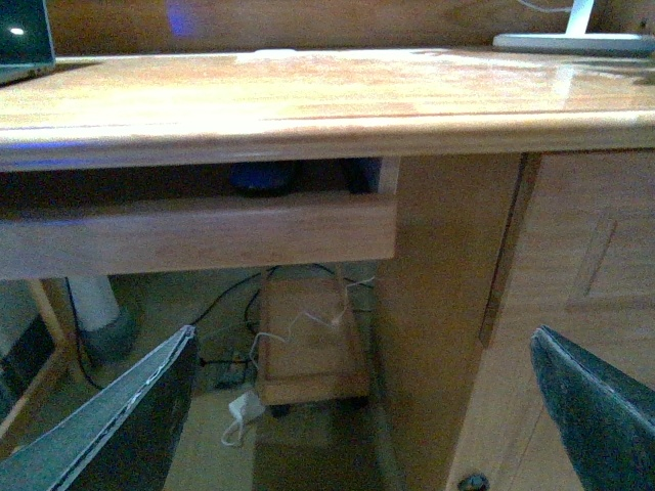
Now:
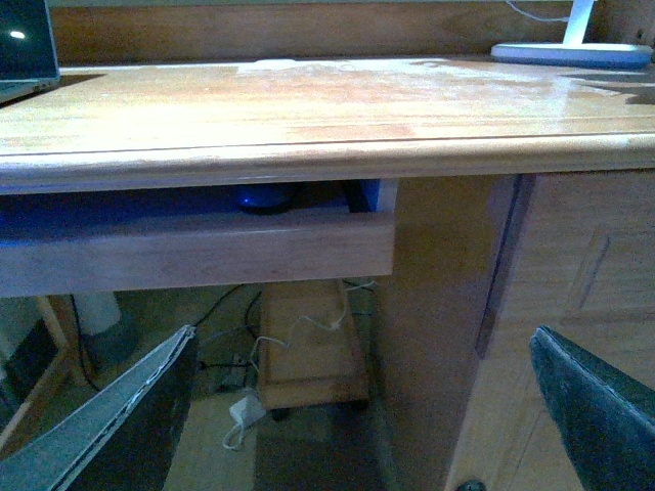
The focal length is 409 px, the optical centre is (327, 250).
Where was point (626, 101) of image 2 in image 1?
[633, 83]
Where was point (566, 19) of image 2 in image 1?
[569, 10]
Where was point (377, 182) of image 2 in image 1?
[378, 162]
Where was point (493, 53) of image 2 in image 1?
[496, 43]
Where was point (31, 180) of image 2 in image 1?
[22, 156]
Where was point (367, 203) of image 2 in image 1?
[368, 184]
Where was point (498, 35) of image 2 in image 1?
[501, 25]
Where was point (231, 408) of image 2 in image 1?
[230, 405]
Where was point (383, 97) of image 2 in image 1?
[384, 81]
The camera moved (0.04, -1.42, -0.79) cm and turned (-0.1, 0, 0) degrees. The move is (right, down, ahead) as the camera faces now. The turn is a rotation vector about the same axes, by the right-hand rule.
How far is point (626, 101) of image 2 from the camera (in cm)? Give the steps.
Same point in image 1: (633, 83)
Lens distortion: small
Corrected for the turn = (633, 83) rotated by (0.1, 0, 0) degrees = (633, 82)
Parallax in y = 82 - 101 = -19 px
Pixels from centre = 82 - 250 = -168 px
Depth = (focal length * move down - pixels from centre * move ahead) / parallax = (409 * (-1.42) - (-168) * (-0.79)) / (-19) = (-580.78 - 132.72) / (-19) = -713.5 / (-19) = 37.6 cm
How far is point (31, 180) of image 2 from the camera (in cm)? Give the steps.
Same point in image 1: (22, 156)
Lens distortion: small
Corrected for the turn = (22, 156) rotated by (0.1, 0, 0) degrees = (22, 155)
Parallax in y = 155 - 180 = -25 px
Pixels from centre = 155 - 250 = -95 px
Depth = (focal length * move down - pixels from centre * move ahead) / parallax = (409 * (-1.42) - (-95) * (-0.79)) / (-25) = (-580.78 - 75.05) / (-25) = -655.83 / (-25) = 26.2 cm
